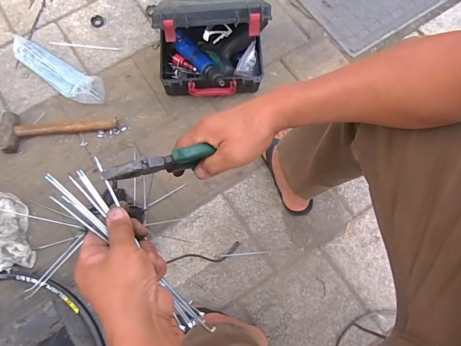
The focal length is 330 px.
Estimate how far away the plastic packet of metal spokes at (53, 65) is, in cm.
95.6
